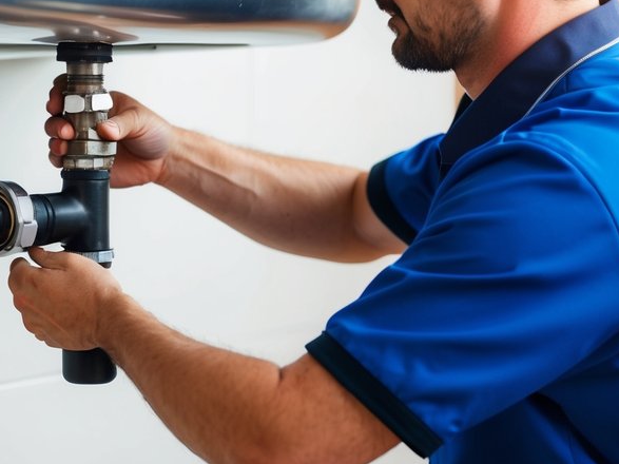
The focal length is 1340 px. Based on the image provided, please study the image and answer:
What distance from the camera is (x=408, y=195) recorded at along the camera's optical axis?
1251 mm

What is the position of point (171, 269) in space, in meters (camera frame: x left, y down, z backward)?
(0.14, 0.04, -1.37)

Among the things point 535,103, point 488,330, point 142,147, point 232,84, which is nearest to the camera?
point 488,330

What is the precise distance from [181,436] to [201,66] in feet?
1.92

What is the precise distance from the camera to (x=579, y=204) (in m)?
0.81

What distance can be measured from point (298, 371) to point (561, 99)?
0.87 ft

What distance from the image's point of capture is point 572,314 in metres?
0.80

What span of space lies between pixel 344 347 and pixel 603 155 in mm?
199

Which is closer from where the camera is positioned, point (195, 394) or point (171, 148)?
point (195, 394)

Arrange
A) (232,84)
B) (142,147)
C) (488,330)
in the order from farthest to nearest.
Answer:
(232,84), (142,147), (488,330)

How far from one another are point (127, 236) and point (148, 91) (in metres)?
0.15

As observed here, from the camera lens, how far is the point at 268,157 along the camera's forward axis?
1.30 meters

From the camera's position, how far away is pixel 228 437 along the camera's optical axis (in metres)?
0.83

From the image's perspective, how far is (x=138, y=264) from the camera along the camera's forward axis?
1.33m

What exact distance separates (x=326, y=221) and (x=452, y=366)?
536 mm

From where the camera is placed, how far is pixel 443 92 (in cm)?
168

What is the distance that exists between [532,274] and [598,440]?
17 centimetres

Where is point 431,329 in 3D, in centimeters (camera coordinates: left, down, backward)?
(-7, 6, -79)

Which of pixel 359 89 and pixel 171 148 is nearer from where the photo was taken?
pixel 171 148

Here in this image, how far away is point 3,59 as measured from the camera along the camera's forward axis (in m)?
1.20

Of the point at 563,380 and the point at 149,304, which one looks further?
the point at 149,304

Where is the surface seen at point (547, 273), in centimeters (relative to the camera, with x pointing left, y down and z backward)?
(-14, 2, -79)

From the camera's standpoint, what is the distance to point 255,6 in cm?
91
